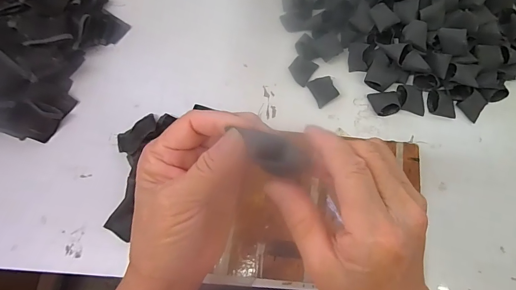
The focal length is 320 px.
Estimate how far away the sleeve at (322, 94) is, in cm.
46.1
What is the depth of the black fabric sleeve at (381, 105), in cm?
44.9
